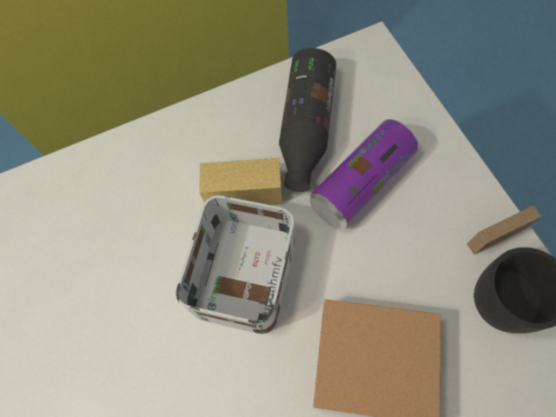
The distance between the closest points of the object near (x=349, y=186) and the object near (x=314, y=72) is 6mm.
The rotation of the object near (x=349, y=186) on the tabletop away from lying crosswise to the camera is 46°.
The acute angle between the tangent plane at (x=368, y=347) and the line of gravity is 90°.
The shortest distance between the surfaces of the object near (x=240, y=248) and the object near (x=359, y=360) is 44mm.
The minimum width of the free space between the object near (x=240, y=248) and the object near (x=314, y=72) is 43mm.
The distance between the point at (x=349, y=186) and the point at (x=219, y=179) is 141mm.
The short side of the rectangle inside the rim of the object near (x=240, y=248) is 90mm.
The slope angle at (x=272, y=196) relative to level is 90°.
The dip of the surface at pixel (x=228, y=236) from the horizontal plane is 0°.
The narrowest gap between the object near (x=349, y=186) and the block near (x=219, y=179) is 31mm.
